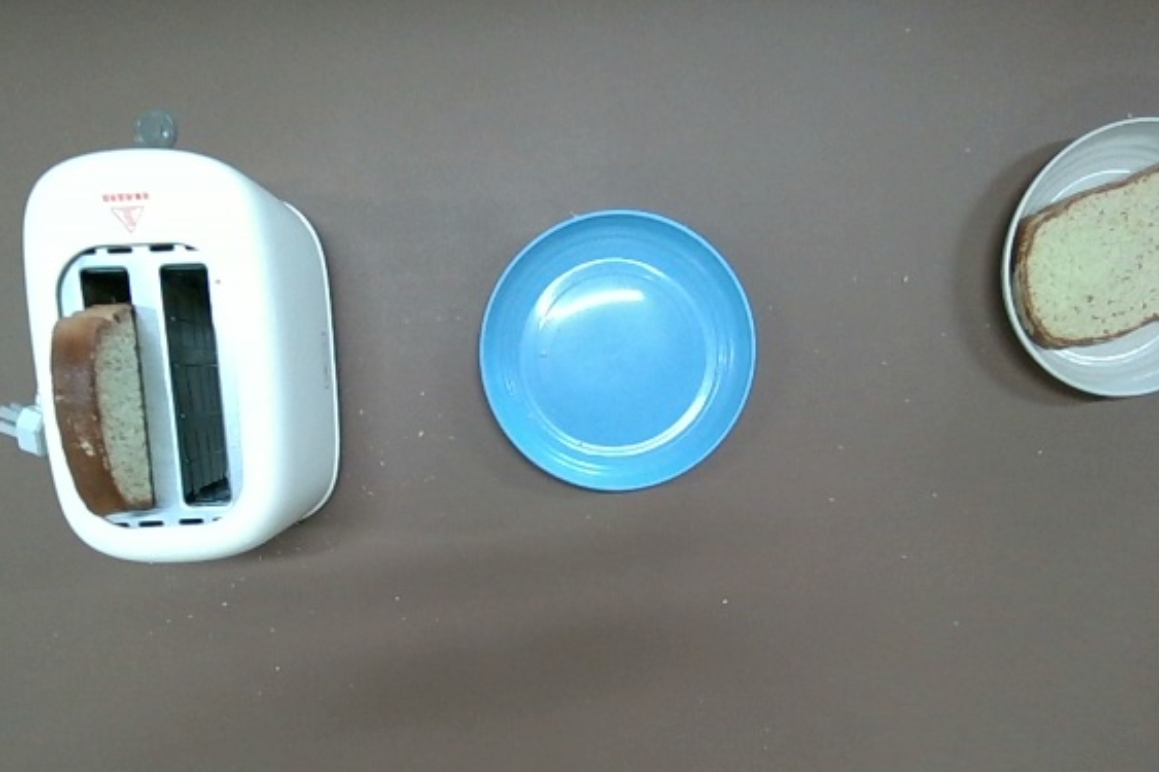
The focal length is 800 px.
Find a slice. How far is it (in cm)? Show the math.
Location: (95, 342)
Edge pixels: (89, 310), (111, 513)
Span in the image = sqrt((111 - 89)^2 + (513 - 310)^2) = 204 px
True span ≈ 9.9 cm
Distance = focal length * true span / span in the image = 800 * 9.9 / 204 = 38.8 cm
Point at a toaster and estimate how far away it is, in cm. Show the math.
Location: (167, 233)
Edge pixels: (168, 151), (168, 560)
Span in the image = 560 - 151 = 409 px
True span ≈ 21.8 cm
Distance = focal length * true span / span in the image = 800 * 21.8 / 409 = 42.6 cm
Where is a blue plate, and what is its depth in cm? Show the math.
Location: (616, 330)
Edge pixels: (617, 211), (617, 488)
Span in the image = 488 - 211 = 277 px
True span ≈ 19.7 cm
Distance = focal length * true span / span in the image = 800 * 19.7 / 277 = 56.9 cm
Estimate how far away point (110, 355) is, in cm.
39.1
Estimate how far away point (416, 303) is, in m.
0.58
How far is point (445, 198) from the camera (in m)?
0.57
